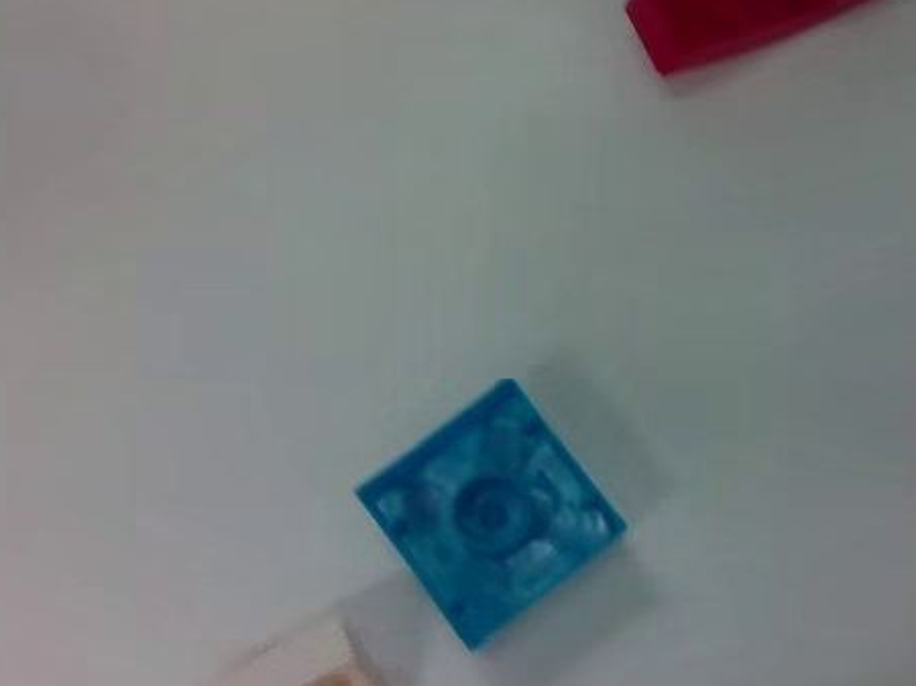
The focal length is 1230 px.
How wide is the blue block at (489, 509) where the fingers would close on it? (Unit: cm) Number only. Answer: 3.0
